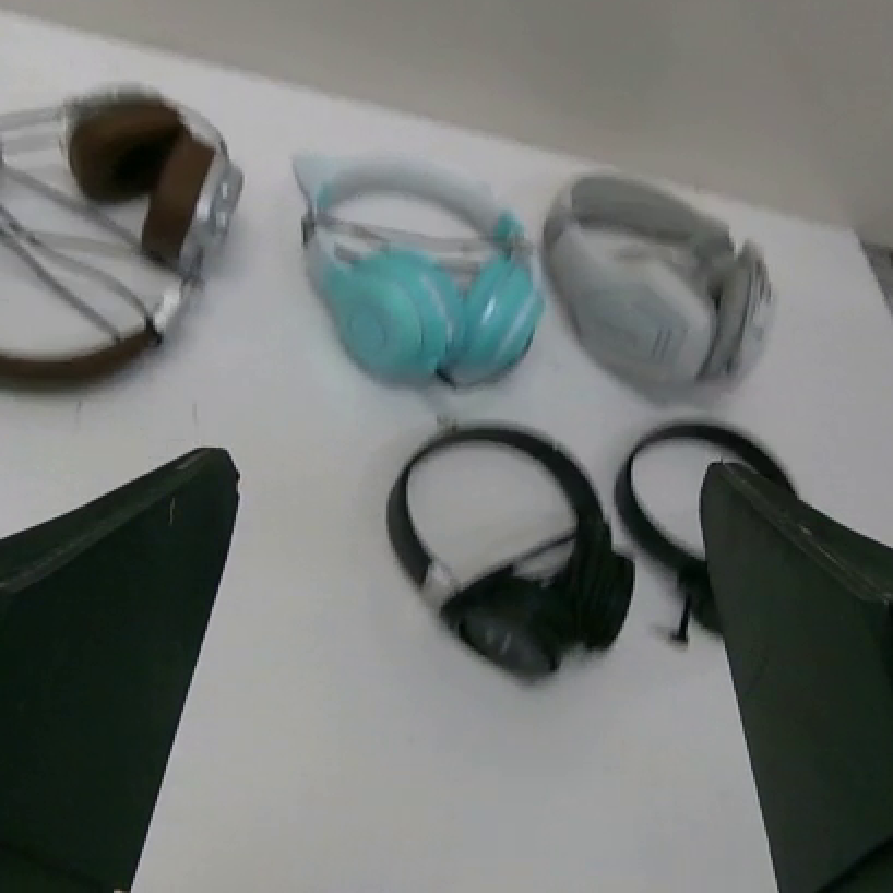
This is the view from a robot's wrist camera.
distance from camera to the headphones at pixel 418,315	54.1 centimetres
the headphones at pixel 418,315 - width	15.7 centimetres
